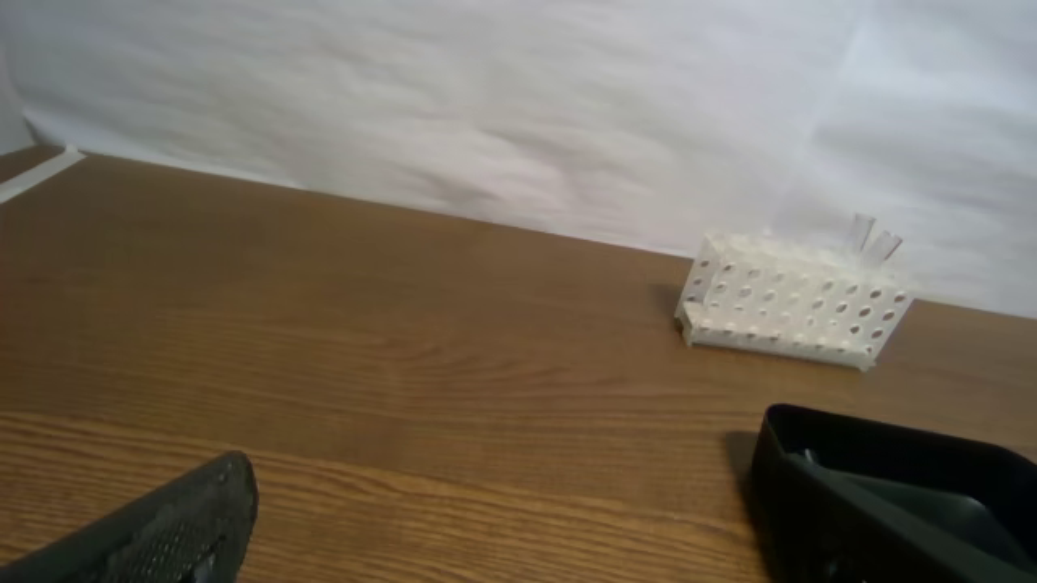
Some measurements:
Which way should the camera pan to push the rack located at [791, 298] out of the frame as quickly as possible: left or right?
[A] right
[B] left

[B]

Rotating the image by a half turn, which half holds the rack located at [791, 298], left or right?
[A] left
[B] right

[A]

